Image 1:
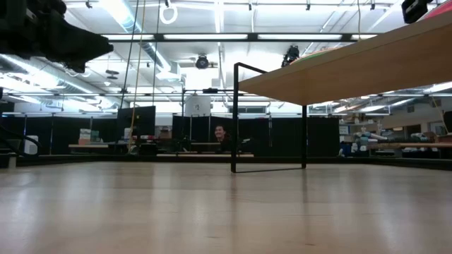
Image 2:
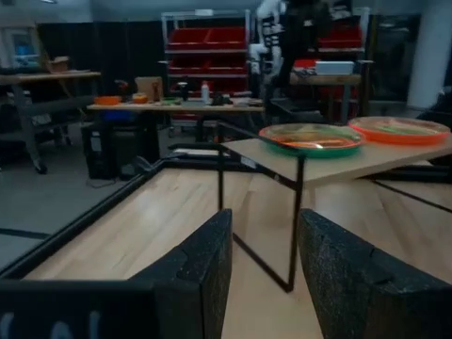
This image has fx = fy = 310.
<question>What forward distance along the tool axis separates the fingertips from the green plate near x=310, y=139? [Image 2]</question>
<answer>37.6 centimeters</answer>
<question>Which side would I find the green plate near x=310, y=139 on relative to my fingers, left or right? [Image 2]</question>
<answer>right</answer>
